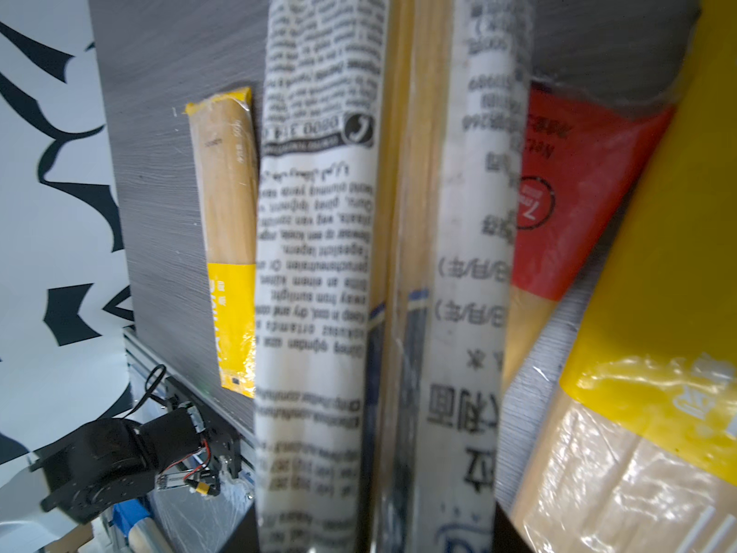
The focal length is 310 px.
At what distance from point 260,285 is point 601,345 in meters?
0.136

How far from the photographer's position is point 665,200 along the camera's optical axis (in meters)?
0.109

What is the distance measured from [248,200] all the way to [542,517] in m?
0.287

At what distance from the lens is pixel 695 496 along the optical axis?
0.362 ft

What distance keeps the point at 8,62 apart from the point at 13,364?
43.5 centimetres

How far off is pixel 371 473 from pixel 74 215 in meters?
0.716

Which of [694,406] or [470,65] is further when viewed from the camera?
[694,406]

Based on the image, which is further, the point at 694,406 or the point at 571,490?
the point at 571,490

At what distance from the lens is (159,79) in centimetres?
37.2

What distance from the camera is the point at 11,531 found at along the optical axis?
0.292m

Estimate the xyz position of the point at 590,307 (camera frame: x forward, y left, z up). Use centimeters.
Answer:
(13.3, -9.6, -1.3)

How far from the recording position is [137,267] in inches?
20.53

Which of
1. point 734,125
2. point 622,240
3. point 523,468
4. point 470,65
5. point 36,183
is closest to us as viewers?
point 470,65

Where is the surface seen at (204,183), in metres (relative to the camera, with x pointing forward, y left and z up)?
(0.292, 0.153, 0.081)

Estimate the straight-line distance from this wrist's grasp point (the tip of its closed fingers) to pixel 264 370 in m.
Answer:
0.051

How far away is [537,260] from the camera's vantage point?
5.24 inches

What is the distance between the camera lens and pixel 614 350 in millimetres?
123

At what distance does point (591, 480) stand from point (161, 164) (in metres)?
0.502

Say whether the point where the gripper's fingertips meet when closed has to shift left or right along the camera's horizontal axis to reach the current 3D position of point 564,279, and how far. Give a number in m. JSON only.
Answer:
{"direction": "right", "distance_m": 0.085}

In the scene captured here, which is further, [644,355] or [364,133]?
[644,355]

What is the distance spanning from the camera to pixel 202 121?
0.278 meters

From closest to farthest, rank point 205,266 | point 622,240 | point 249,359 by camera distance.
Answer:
point 622,240, point 249,359, point 205,266

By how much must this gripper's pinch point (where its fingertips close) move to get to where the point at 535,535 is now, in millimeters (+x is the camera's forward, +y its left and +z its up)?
(58, -83, -70)

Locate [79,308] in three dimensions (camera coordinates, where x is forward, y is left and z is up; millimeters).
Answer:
(572, 526, -54)

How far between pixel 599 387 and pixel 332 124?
142mm

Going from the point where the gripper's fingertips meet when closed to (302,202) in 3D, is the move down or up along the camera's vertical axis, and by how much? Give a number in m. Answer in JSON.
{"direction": "up", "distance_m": 0.066}

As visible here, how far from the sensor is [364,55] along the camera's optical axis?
0.064 m
